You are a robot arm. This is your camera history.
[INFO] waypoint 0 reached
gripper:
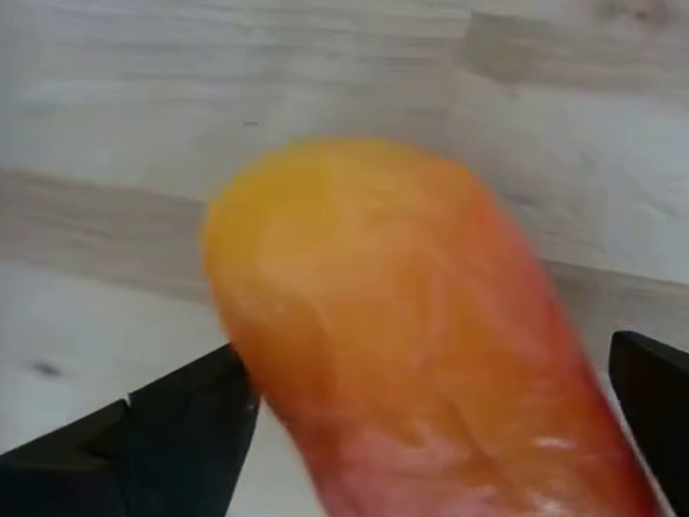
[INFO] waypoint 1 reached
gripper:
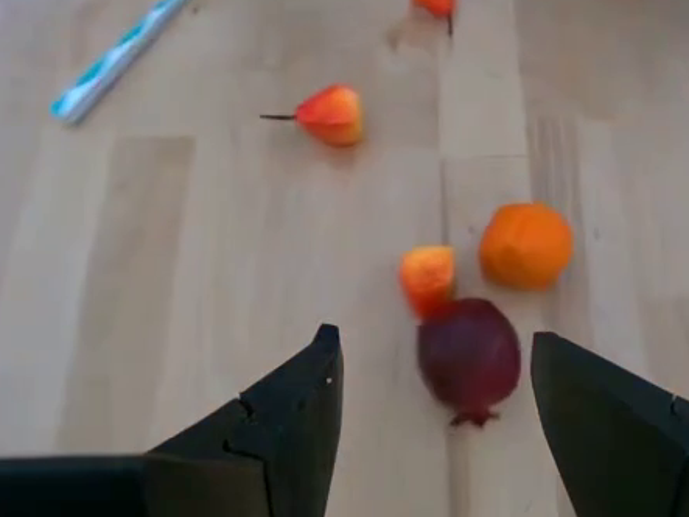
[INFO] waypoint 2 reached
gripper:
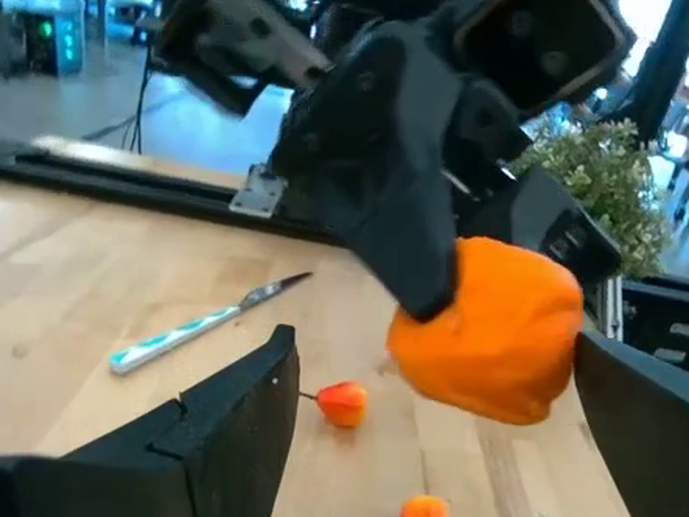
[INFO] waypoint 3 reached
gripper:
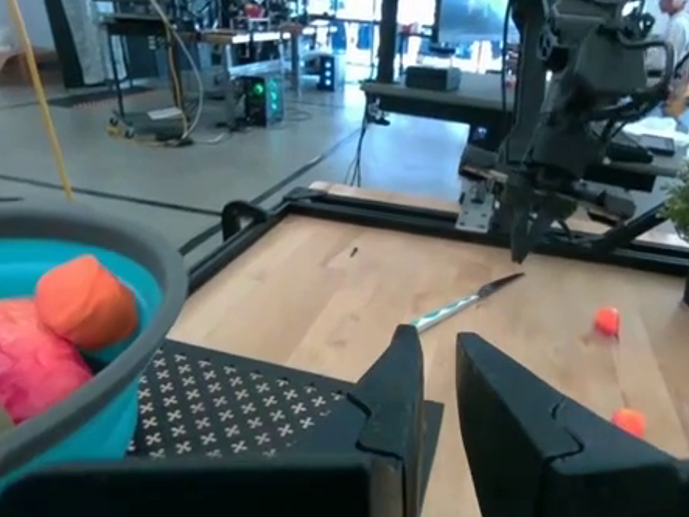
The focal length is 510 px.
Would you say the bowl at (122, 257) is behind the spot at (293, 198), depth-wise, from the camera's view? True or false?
False.
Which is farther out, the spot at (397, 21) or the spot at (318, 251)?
Of the pair the spot at (397, 21) and the spot at (318, 251), the one farther out is the spot at (397, 21).
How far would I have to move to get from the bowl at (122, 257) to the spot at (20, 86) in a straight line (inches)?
The distance separating the bowl at (122, 257) and the spot at (20, 86) is roughly 275.8 inches.
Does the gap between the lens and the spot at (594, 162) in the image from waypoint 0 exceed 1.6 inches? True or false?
True.
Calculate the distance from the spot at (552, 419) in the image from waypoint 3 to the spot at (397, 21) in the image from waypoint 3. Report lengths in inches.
The distance from the spot at (552, 419) in the image from waypoint 3 to the spot at (397, 21) in the image from waypoint 3 is 52.6 inches.
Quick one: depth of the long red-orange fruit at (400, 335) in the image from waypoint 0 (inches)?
The long red-orange fruit at (400, 335) in the image from waypoint 0 appears at a camera distance of 2.7 inches.
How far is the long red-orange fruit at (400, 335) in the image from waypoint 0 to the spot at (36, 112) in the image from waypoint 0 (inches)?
Going straight from the long red-orange fruit at (400, 335) in the image from waypoint 0 to the spot at (36, 112) in the image from waypoint 0 covers 3.4 inches.
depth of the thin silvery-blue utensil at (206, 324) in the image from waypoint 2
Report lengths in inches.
Along the camera's viewing axis, the thin silvery-blue utensil at (206, 324) in the image from waypoint 2 is 16.8 inches out.
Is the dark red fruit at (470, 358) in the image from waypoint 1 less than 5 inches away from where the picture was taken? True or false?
False.
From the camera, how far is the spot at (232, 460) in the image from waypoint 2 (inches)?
In camera coordinates, the spot at (232, 460) in the image from waypoint 2 has a depth of 2.9 inches.
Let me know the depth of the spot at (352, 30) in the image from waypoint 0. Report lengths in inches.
The camera is separated from the spot at (352, 30) in the image from waypoint 0 by 3.6 inches.
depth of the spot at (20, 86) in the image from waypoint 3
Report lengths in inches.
The scene depth at the spot at (20, 86) in the image from waypoint 3 is 235.9 inches.
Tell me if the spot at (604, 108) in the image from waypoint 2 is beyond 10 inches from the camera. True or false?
True.
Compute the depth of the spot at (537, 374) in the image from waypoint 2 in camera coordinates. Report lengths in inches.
The spot at (537, 374) in the image from waypoint 2 is at a depth of 3.8 inches.
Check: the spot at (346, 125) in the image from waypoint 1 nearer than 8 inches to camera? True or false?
False.
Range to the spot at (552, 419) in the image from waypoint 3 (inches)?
Measured from the camera, the spot at (552, 419) in the image from waypoint 3 is 2.5 inches away.
